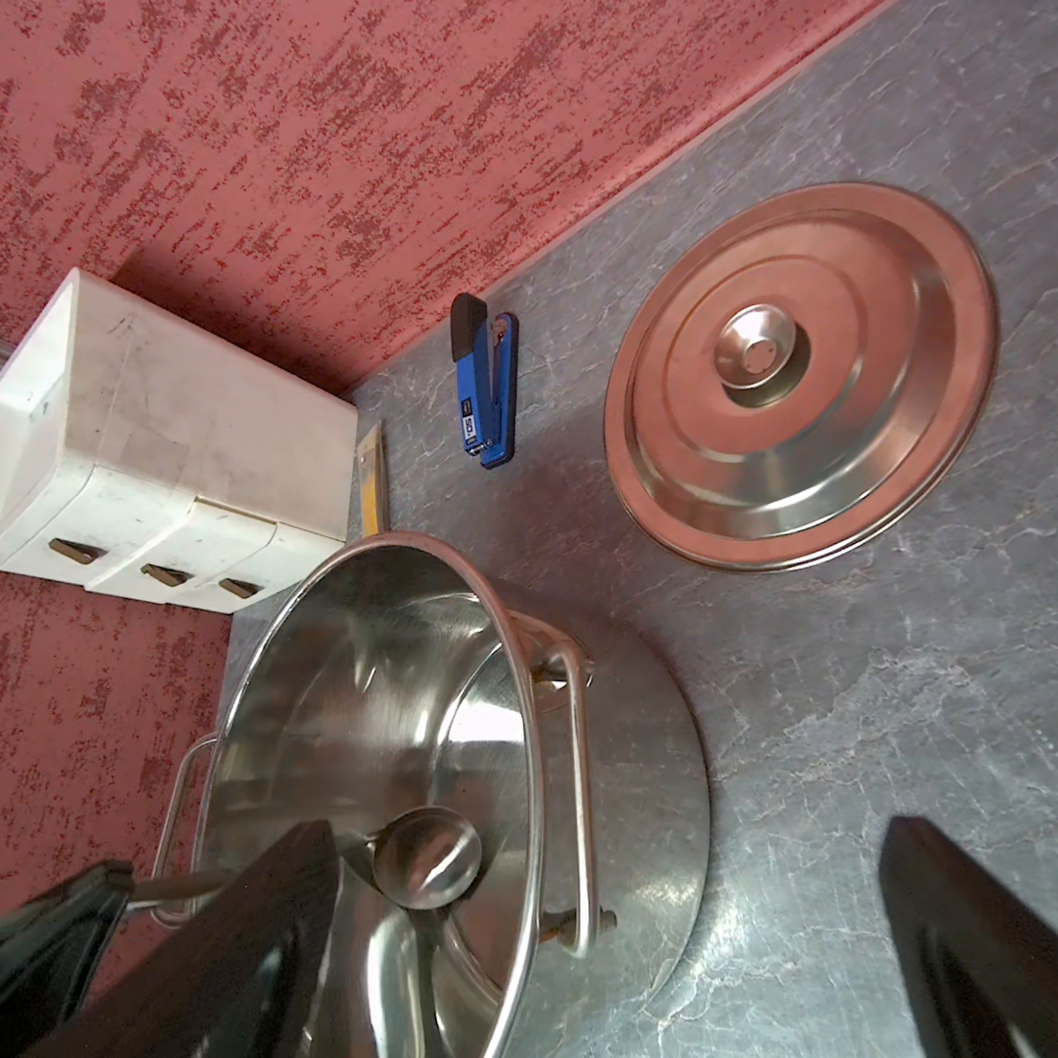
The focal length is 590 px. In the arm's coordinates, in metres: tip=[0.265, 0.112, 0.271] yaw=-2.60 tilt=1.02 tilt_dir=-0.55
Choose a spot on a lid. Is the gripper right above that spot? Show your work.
Lid: pixel (800, 376)
Where the gripper would land: (921, 809)
Error right in the picture: about -0.024 m
Error up in the picture: about 0.230 m
Picture right, in the arm's axes = (cos(yaw), sin(yaw)) = (cos(-2.60), sin(-2.60)) = (-0.857, -0.516)
Picture up, in the arm's axes = (-sin(yaw), cos(yaw)) = (0.516, -0.857)
Move = error right * picture right + error up * picture up = -0.024 * (-0.857, -0.516) + 0.230 * (0.516, -0.857) = (0.139, -0.185) m
New position = tip + move = (0.265, 0.112) + (0.139, -0.185) = (0.404, -0.073) m
Length of the move = sqrt(0.139^2 + (-0.185)^2) = 0.231 m
Lined up (within 0.02 m)? 0.231 >= 0.02, so no
